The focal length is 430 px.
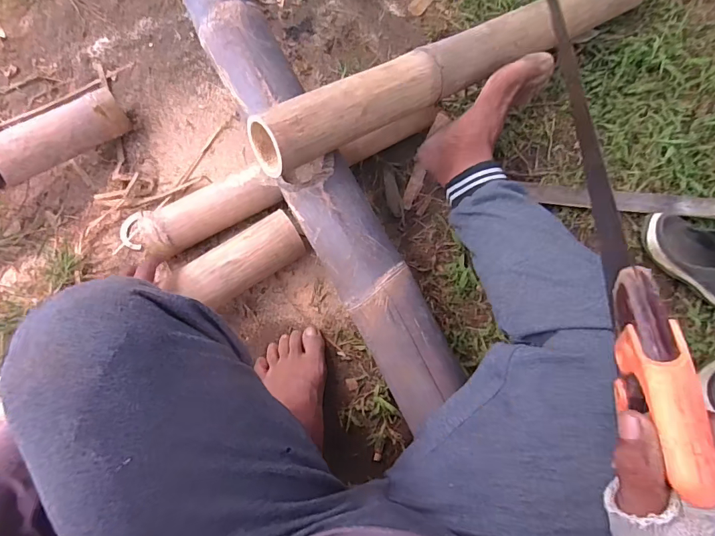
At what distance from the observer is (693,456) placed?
0.26 meters

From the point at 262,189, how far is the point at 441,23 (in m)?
0.50

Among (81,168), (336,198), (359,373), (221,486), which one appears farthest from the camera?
(81,168)

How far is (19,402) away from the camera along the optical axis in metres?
0.24

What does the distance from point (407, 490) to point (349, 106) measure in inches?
17.13

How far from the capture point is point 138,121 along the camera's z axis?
28.92 inches

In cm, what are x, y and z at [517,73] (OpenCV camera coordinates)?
(21.7, -26.8, 60.5)

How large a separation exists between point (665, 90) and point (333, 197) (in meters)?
0.71

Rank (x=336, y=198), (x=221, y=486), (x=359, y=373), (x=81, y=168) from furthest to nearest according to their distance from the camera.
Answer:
1. (x=81, y=168)
2. (x=359, y=373)
3. (x=336, y=198)
4. (x=221, y=486)

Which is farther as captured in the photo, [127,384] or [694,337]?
[694,337]

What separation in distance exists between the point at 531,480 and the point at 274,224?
431mm

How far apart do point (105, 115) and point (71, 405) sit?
23.05 inches

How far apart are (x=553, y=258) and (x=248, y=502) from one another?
0.39 meters

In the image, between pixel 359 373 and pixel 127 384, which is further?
pixel 359 373

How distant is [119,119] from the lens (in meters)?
0.69

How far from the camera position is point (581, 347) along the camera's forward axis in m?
0.43

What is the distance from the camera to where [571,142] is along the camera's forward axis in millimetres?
778

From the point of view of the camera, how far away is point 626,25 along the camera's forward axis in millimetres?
862

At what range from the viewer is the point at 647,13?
862 millimetres

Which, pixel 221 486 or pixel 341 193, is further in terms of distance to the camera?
pixel 341 193

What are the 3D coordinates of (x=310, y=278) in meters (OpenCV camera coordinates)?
(-0.077, 0.016, 0.678)

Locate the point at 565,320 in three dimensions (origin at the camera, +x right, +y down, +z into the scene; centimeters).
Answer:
(21.2, 5.3, 45.8)

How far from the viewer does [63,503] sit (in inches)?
10.21
